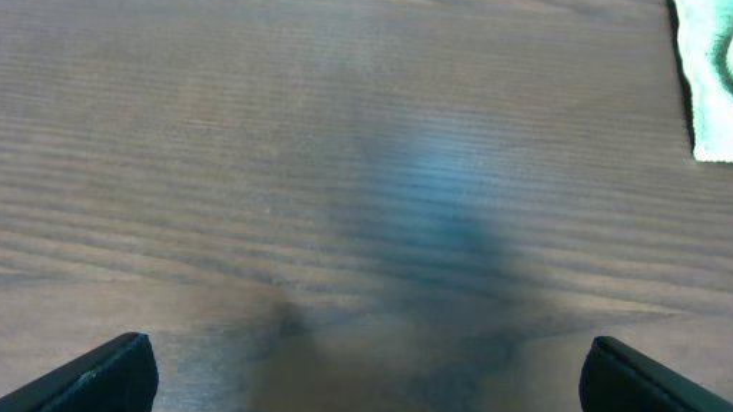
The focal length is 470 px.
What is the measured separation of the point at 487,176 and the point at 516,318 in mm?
66

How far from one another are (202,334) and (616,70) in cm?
24.7

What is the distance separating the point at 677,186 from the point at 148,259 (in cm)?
24.2

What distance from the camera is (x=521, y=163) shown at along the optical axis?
0.222m

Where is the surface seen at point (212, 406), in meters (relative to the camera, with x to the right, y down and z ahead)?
(-0.055, 0.072, 0.167)

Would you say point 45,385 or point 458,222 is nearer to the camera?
point 45,385

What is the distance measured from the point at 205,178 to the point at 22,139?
0.091 metres

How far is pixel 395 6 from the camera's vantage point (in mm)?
268

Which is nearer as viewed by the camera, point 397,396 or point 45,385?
point 45,385

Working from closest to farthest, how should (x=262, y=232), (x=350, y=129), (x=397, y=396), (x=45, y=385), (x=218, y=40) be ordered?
1. (x=45, y=385)
2. (x=397, y=396)
3. (x=262, y=232)
4. (x=350, y=129)
5. (x=218, y=40)

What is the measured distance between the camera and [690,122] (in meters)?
0.239

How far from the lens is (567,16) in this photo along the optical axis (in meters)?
0.272

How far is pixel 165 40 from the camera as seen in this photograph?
24.7 centimetres

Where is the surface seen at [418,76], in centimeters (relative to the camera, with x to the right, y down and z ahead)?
(2.8, -6.8, 24.4)

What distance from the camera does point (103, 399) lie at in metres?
0.079

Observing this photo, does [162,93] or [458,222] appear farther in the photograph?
[162,93]

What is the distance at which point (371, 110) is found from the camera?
0.231m

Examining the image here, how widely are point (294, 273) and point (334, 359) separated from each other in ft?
0.124

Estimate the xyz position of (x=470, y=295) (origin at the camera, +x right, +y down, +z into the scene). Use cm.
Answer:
(4.2, 3.6, 19.0)

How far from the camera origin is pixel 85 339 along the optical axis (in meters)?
0.175

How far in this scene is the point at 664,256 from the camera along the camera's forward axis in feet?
0.665

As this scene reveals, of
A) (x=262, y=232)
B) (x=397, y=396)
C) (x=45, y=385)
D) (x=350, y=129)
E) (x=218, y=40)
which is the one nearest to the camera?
(x=45, y=385)

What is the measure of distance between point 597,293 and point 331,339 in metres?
0.111
